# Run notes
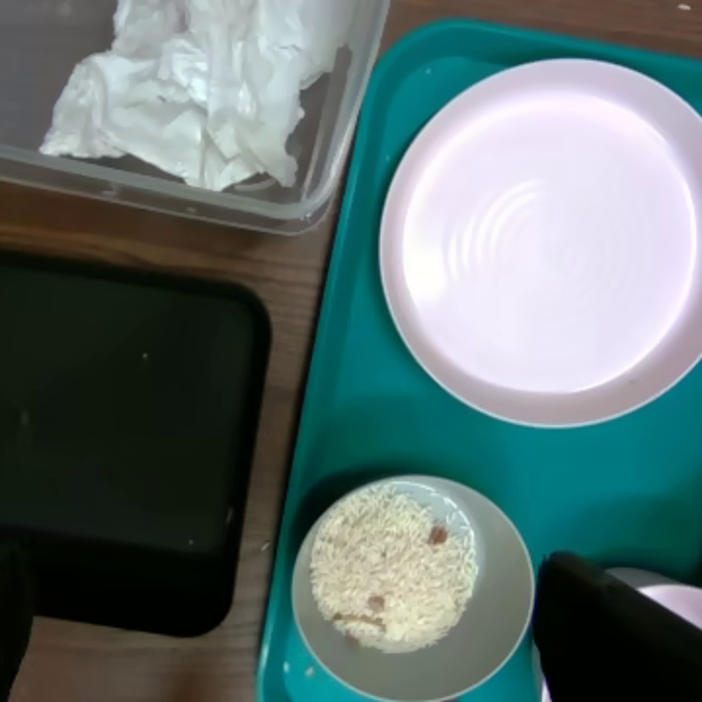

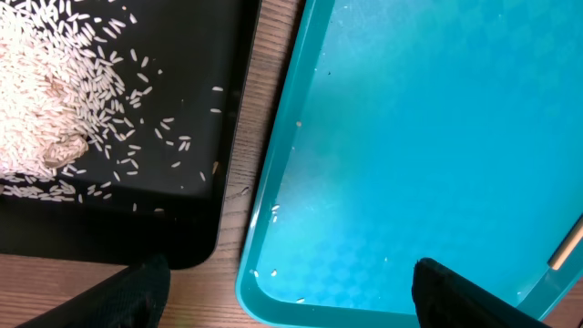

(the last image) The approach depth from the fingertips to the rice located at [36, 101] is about 0.092 meters.
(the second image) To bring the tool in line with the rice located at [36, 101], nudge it left.
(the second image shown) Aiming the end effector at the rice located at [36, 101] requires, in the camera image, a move up.
